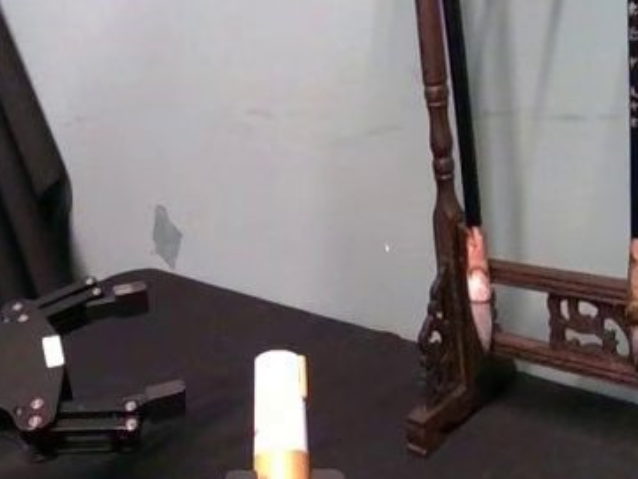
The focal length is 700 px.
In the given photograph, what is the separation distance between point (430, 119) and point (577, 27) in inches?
3.52

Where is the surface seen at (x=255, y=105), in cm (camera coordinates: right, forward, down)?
(-5.5, 59.6, -11.4)

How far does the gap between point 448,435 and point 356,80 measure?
0.254 meters

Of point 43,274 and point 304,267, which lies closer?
point 304,267

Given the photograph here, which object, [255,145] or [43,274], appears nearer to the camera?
[255,145]

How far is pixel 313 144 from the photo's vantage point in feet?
1.840

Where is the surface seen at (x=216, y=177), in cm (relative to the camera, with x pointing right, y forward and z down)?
(-10.0, 67.0, -6.0)

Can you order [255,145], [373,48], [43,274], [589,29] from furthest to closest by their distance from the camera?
1. [43,274]
2. [255,145]
3. [373,48]
4. [589,29]

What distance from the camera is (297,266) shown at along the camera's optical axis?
2.055ft

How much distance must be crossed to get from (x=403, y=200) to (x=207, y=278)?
0.297 m

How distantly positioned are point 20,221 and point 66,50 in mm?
239

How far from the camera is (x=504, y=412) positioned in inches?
17.37

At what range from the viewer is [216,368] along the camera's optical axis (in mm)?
555

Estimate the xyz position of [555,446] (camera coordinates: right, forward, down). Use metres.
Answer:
(0.134, 0.405, 0.118)

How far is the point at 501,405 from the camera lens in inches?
17.70

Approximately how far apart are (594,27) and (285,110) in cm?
25.7

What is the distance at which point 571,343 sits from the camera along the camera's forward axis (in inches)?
14.99

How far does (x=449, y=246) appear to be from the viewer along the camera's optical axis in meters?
0.398

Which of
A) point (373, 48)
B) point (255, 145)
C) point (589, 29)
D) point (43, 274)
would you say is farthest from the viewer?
point (43, 274)

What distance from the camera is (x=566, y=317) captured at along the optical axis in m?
0.382

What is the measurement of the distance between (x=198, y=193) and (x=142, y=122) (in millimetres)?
106

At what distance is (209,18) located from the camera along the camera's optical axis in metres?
0.599
